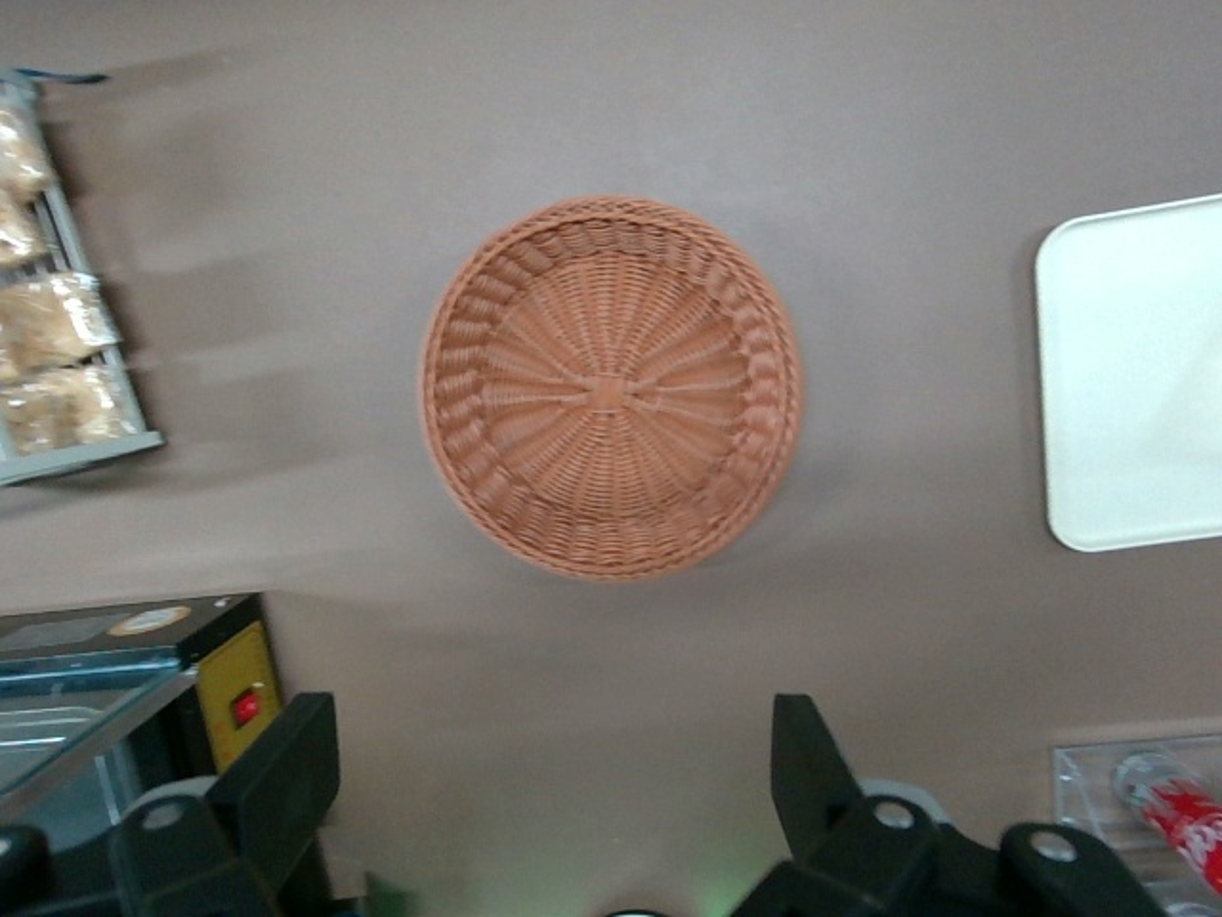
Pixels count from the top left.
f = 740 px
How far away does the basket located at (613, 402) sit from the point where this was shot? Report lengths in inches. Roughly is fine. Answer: It's 24 in away.
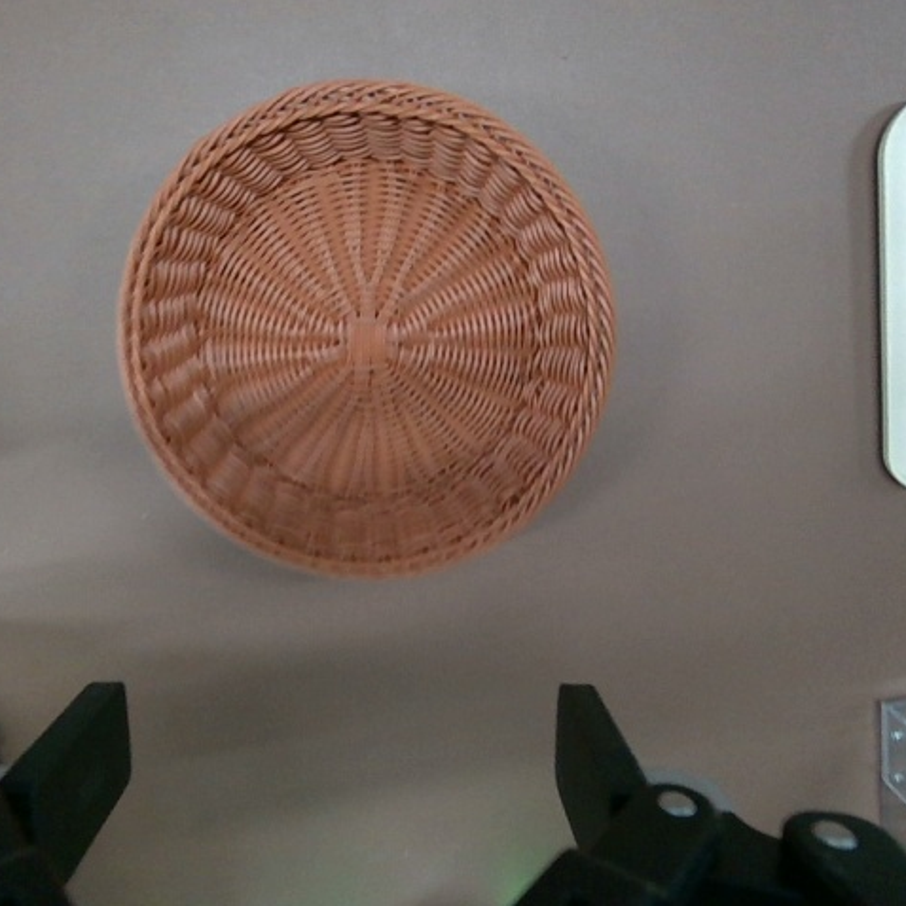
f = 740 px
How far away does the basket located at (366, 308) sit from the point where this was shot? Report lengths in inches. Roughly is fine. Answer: It's 18 in away.
